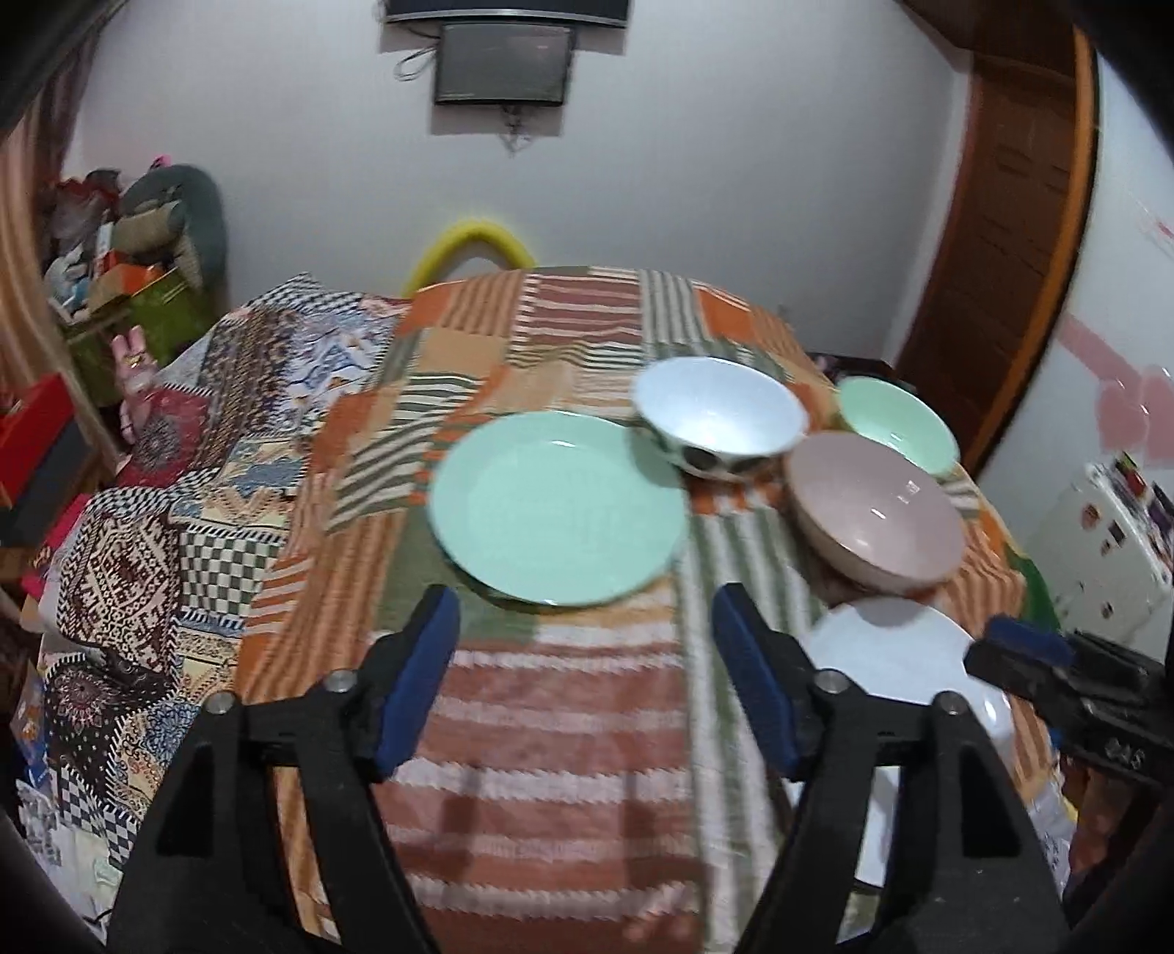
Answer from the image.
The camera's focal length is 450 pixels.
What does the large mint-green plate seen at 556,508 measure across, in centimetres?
About 18.1 cm, judging by the image.

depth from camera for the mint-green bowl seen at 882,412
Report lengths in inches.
Depth: 16.1 in.

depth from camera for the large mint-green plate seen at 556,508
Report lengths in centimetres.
I'd estimate 32.9 cm.

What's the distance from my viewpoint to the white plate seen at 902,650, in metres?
Looks like 0.230 m.

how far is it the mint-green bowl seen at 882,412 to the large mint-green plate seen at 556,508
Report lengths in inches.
roughly 14.2 in

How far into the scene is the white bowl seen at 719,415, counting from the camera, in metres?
0.400 m, roughly.

